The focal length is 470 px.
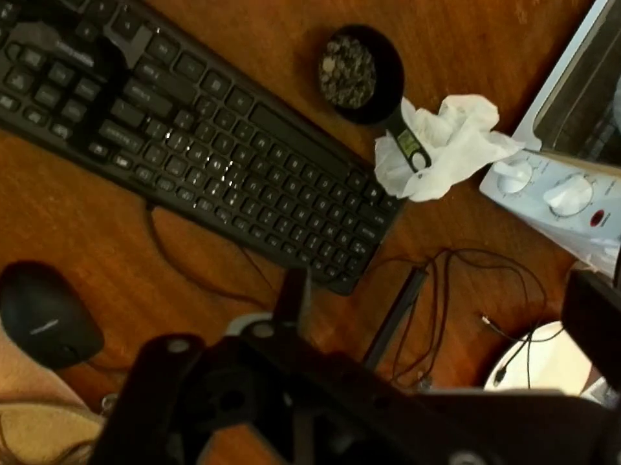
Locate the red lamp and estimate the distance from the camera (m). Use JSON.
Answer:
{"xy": [598, 217], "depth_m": 0.397}

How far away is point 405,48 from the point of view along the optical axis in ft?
1.53

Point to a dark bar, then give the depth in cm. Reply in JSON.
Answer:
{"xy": [396, 316], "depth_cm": 52.1}

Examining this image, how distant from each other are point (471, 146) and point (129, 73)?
32.1 centimetres

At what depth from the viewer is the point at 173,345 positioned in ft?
0.35

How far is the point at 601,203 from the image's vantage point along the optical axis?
1.308 feet

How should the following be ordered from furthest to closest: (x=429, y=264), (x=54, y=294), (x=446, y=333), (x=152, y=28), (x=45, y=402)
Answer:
1. (x=446, y=333)
2. (x=429, y=264)
3. (x=45, y=402)
4. (x=54, y=294)
5. (x=152, y=28)

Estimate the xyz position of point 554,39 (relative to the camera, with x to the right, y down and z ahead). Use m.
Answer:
(0.276, -0.219, 0.520)

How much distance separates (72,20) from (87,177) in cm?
12.1

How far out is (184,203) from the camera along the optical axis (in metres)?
0.42

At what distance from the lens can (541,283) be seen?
65.3 cm

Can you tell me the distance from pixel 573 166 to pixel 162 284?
0.41m

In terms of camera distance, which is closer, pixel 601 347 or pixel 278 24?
pixel 601 347

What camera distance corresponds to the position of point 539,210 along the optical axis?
44.7 cm

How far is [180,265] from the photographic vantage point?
46.4 cm

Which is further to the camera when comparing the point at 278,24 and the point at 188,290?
the point at 188,290

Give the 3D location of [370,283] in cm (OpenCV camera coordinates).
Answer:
(7.1, 6.0, 54.9)

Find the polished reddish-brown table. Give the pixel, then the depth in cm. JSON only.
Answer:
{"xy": [477, 51], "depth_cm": 49.3}

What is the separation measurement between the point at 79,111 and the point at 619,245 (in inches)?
17.60

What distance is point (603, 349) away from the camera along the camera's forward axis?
13.0 centimetres
